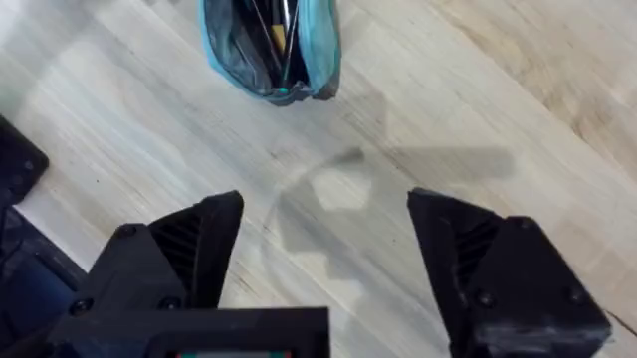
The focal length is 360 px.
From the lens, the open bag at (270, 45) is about 13 in away.
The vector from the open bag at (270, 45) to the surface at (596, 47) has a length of 12 in.
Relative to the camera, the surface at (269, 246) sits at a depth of 15 in.
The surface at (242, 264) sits 15 in from the camera.
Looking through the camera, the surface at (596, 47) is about 13 in away.
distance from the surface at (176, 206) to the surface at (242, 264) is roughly 4 in
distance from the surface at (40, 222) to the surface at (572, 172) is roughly 22 in
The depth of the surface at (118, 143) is 15 in.
